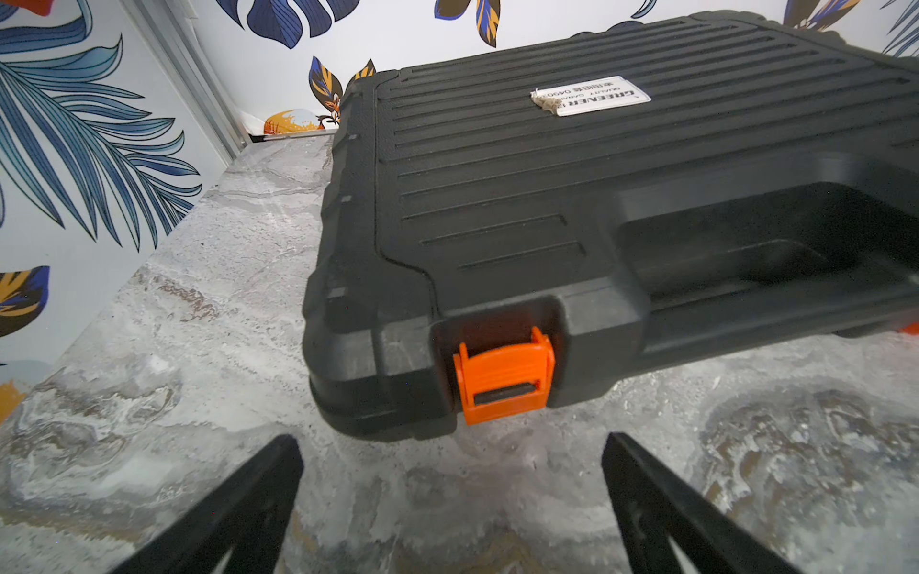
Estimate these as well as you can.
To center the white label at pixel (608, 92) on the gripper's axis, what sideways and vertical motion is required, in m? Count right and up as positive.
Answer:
0.100, 0.091
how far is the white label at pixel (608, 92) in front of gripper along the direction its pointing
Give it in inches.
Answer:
6.6
